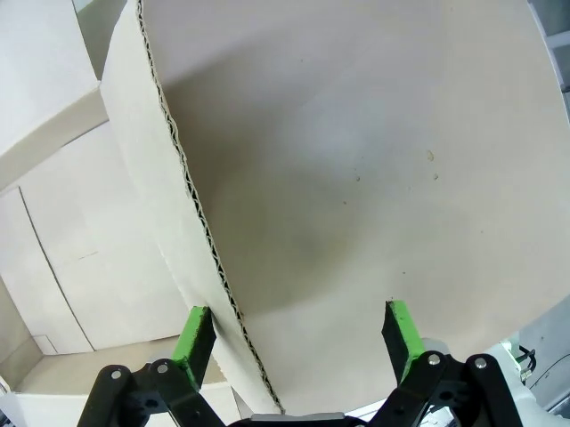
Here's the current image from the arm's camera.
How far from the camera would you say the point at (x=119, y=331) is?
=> I'd say 13.7 in.
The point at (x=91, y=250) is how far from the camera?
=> 12.6 in from the camera.
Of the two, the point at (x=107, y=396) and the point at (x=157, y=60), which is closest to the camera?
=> The point at (x=107, y=396) is the nearer one.
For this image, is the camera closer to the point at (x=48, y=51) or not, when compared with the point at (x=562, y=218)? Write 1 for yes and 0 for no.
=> 1
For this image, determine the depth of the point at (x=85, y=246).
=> It's about 12.5 in away.
